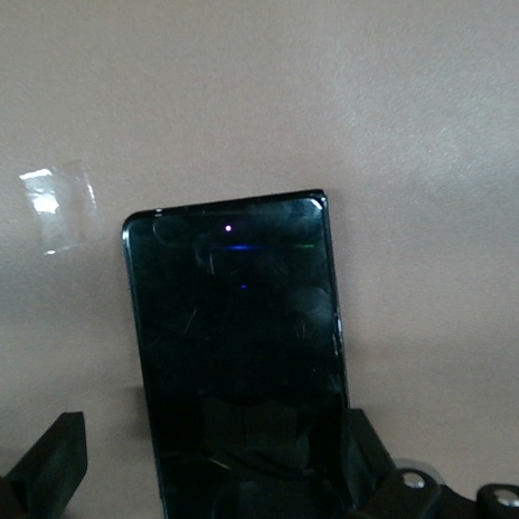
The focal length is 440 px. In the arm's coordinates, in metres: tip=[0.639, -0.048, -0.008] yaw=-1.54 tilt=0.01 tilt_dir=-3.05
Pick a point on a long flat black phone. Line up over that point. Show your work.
Long flat black phone: at (234, 340)
Going straight down, the gripper lands at: (215, 419)
Offset right in the picture ≈ 0.008 m
Offset up in the picture ≈ 0.035 m
Picture right, in the arm's axes = (cos(yaw), sin(yaw)) = (cos(-1.54), sin(-1.54)) = (0.031, -1.000)
Picture up, in the arm's axes = (-sin(yaw), cos(yaw)) = (1.000, 0.031)
Move = offset right × picture right + offset up × picture up = 0.008 × (0.031, -1.000) + 0.035 × (1.000, 0.031) = (0.035, -0.007) m
Target = tip + move = (0.639, -0.048) + (0.035, -0.007) = (0.674, -0.055) m
Distance to move = √(0.035² + (-0.007)²) = 0.036 m
Lined up already (within 0.02 m)? 0.036 ≥ 0.02, so no
